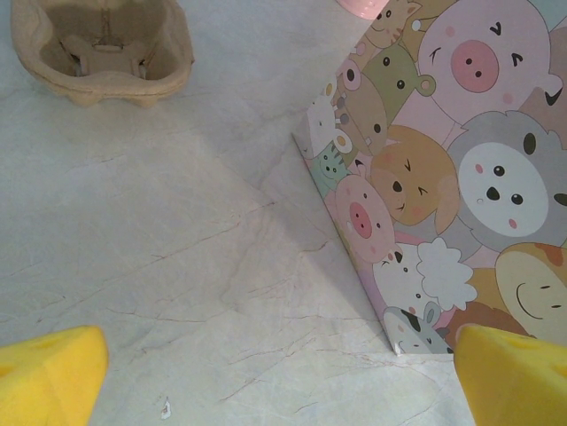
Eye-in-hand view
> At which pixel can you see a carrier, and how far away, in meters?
102,45, 0.263 m
